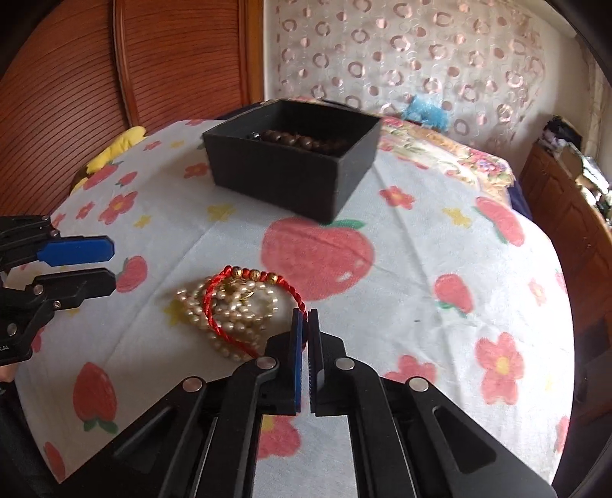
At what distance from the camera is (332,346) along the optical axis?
0.303 feet

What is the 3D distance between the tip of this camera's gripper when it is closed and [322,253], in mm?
53

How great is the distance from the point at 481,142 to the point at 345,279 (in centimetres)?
206.8

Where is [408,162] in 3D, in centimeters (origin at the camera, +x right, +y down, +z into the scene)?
(12.8, -11.7, 25.4)

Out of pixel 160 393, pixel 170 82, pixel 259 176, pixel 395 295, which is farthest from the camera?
pixel 170 82

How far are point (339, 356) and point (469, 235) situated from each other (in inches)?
6.98

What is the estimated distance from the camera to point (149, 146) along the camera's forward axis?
30.6cm

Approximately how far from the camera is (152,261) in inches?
6.12

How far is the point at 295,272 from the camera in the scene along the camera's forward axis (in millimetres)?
153

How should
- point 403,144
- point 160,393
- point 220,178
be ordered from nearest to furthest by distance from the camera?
point 160,393, point 220,178, point 403,144

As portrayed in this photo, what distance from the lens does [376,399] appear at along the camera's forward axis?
0.200 ft

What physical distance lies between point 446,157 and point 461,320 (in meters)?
1.08

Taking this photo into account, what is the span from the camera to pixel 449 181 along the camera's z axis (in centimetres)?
23.6

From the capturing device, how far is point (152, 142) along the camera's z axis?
316 millimetres

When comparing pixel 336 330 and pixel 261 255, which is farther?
pixel 261 255

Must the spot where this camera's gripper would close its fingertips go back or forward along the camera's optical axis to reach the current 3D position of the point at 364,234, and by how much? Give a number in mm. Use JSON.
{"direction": "forward", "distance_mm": 46}

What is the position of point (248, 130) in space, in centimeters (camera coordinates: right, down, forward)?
(-5.9, -13.4, 21.7)

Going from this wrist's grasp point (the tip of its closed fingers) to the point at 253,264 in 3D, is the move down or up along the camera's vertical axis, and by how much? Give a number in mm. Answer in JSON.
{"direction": "up", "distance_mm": 33}

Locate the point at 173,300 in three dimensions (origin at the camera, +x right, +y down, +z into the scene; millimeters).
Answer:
(-86, 28, 136)

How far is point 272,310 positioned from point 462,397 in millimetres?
128

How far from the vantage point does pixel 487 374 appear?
10.3 cm

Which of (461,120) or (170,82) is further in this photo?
(461,120)

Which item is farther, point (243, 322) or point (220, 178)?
point (220, 178)

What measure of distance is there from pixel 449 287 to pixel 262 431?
0.15 metres

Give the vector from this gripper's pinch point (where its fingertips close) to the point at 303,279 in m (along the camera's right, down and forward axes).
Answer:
(-0.002, -0.023, 0.020)

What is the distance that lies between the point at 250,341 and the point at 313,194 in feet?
0.35

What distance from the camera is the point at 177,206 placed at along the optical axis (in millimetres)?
196
